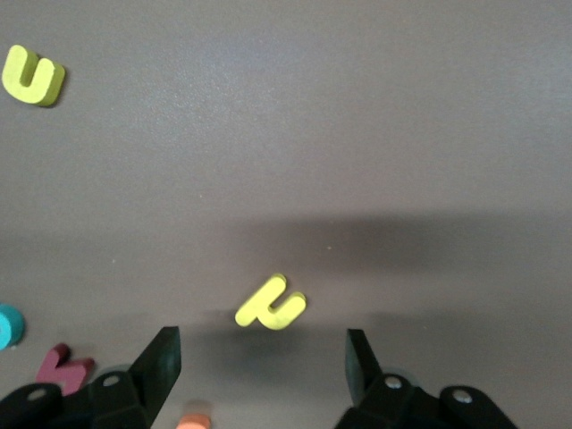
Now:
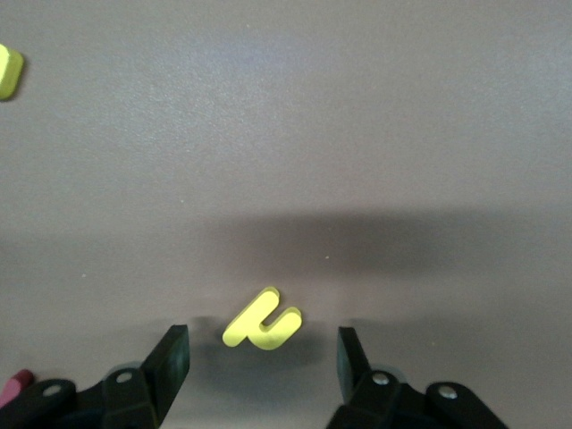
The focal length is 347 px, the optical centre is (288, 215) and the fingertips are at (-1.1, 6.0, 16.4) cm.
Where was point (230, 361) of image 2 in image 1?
[240, 340]
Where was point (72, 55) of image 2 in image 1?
[107, 67]
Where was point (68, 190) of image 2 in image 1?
[101, 186]
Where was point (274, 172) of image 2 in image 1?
[283, 171]
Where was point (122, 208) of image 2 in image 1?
[148, 202]
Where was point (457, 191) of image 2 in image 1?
[448, 191]
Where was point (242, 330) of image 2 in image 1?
[252, 311]
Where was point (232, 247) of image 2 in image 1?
[245, 238]
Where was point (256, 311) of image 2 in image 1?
[265, 295]
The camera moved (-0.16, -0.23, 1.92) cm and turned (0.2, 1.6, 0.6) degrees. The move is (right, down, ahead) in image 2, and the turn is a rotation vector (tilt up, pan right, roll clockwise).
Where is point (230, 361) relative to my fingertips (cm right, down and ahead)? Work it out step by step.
In image 1: (240, 340)
Lens distortion: small
Without the rotation = (240, 340) rotated by (-0.2, -1.6, -0.6) degrees = (231, 342)
Shift in y = 342 - 361 = -19 px
Pixels from centre = 342 - 215 = 127 px
Depth = (focal length * move down - pixels from centre * move ahead) / shift = (347 * (-0.23) - 127 * 1.92) / (-19) = (-79.81 - 243.84) / (-19) = -323.65 / (-19) = 17.0 cm
Right of the camera = (x - centre x) * depth / focal length = (230 - 288) * 17.0 / 347 = -2.8 cm
Down from the camera = (y - centre y) * depth / focal length = (361 - 215) * 17.0 / 347 = 7.2 cm
From the fingertips = (right, down, depth) - fingertips = (-2.8, 7.2, 17.0) - (-1.1, 6.0, 16.4) = (-1.7, 1.2, 0.6) cm
Between the fingers? maybe
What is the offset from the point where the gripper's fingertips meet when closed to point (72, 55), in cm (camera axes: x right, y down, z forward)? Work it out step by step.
In image 1: (107, 67)
Lens distortion: small
Without the rotation = (107, 67) rotated by (-0.2, -1.6, -0.6) degrees = (93, 68)
Shift in x = 93 - 72 = 21 px
Pixels from centre = 93 - 288 = -195 px
Depth = (focal length * move right - pixels from centre * move ahead) / shift = (347 * (-0.16) - (-195) * 1.92) / 21 = (-55.52 - (-374.4)) / 21 = 318.88 / 21 = 15.2 cm
Right of the camera: about -9.6 cm
Down from the camera: about -7.1 cm
From the fingertips = (right, down, depth) - fingertips = (-9.6, -7.1, 15.2) - (-1.1, 6.0, 16.4) = (-8.5, -13.1, -1.2) cm
Between the fingers? no
